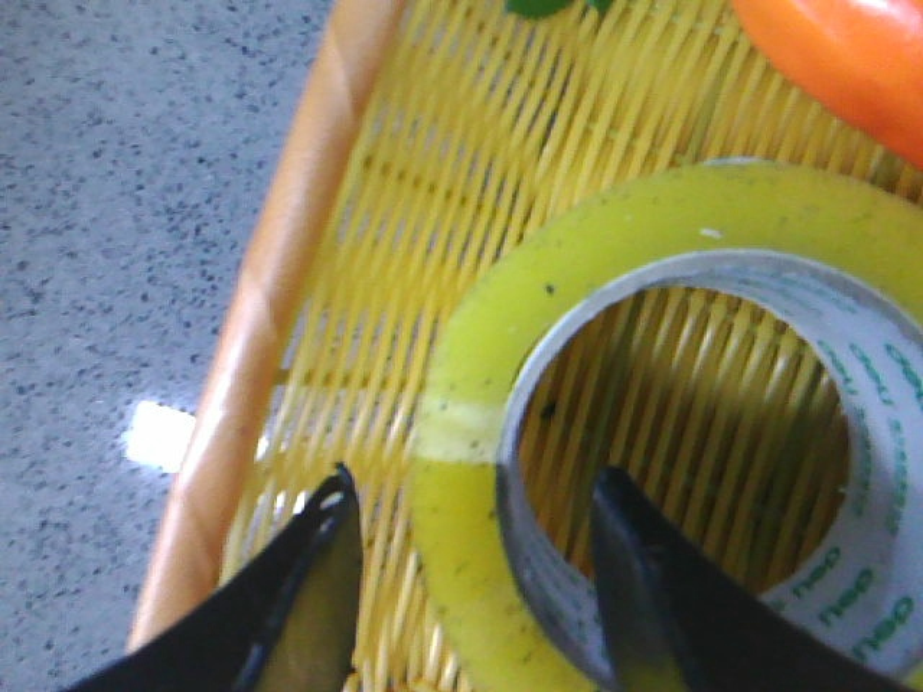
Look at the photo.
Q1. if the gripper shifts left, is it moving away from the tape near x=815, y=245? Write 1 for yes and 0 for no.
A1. 1

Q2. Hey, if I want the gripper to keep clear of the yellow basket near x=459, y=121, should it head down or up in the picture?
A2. down

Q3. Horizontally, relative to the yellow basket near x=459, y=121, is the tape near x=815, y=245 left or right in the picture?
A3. right

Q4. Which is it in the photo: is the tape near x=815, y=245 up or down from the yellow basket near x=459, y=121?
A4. down

